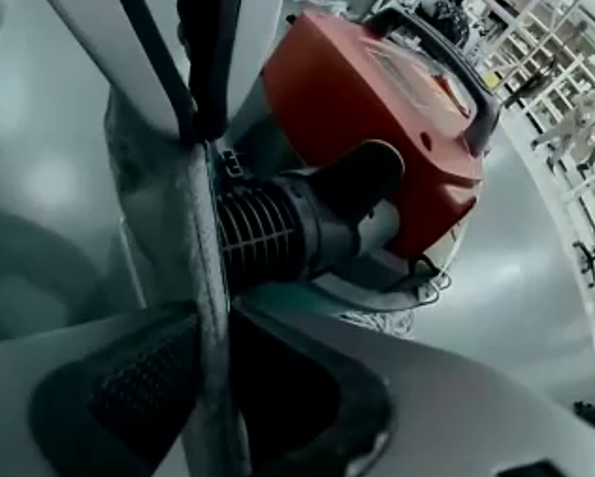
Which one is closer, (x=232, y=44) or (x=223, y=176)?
(x=232, y=44)

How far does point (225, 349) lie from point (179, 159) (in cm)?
7.7

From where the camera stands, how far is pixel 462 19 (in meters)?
1.892

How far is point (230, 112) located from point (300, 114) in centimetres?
9.7

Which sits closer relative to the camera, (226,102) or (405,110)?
(226,102)

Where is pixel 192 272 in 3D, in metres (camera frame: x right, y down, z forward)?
(-0.041, 0.015, 0.110)

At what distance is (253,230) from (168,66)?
0.269 ft

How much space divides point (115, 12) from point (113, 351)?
0.323ft

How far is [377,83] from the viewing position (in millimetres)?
169

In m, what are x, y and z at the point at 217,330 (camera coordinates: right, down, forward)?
(-0.028, 0.036, 0.106)

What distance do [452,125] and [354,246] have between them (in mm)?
142

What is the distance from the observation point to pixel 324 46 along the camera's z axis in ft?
0.544

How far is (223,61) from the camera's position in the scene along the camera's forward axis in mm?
83

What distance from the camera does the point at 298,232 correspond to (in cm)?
14.5

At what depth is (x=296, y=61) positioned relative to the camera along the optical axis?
178mm

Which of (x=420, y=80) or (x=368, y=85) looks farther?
(x=420, y=80)

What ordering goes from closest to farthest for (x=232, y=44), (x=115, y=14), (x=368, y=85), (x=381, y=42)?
(x=115, y=14) < (x=232, y=44) < (x=368, y=85) < (x=381, y=42)

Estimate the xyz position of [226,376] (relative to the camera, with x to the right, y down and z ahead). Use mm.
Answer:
(-24, 53, 106)

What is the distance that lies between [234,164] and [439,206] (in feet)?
0.482

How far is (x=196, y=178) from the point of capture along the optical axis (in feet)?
0.368

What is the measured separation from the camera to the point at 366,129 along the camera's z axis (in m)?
0.167

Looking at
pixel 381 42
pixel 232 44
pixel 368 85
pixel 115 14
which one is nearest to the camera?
pixel 115 14

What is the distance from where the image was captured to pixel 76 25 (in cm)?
5.1
